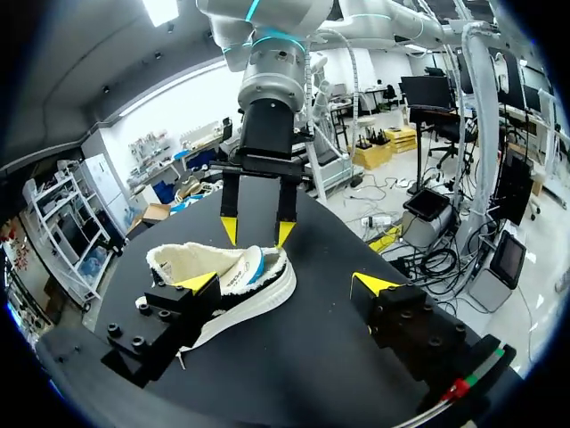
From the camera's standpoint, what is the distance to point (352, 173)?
1.88m

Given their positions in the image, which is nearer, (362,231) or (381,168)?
(362,231)

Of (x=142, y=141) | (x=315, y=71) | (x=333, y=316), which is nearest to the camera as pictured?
(x=333, y=316)

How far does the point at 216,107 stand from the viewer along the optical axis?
3.86 m

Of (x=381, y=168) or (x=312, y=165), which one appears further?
(x=381, y=168)

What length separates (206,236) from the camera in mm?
420

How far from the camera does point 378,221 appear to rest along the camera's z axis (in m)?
1.28

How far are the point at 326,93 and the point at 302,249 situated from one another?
1642mm

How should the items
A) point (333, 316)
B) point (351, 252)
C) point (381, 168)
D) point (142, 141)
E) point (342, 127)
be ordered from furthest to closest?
1. point (142, 141)
2. point (342, 127)
3. point (381, 168)
4. point (351, 252)
5. point (333, 316)

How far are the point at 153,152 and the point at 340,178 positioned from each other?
439.5 cm

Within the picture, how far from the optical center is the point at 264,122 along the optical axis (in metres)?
0.22

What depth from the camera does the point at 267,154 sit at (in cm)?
22.6

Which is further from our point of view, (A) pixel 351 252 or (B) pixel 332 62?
(B) pixel 332 62

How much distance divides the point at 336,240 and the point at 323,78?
1.59 meters

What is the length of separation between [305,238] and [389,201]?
1.45 m

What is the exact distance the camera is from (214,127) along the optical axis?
401.9 centimetres

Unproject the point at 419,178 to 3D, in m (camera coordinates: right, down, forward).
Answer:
(1.147, -0.261, 1.317)

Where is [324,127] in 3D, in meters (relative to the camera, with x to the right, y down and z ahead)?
(0.391, -0.849, 1.799)

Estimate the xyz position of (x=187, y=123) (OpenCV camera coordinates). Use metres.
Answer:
(-2.405, -2.070, 3.771)

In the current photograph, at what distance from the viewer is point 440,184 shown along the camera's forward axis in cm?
86.7

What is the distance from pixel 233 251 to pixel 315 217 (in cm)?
17.3

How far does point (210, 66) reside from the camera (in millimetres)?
3209

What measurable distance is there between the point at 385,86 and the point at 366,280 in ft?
22.95
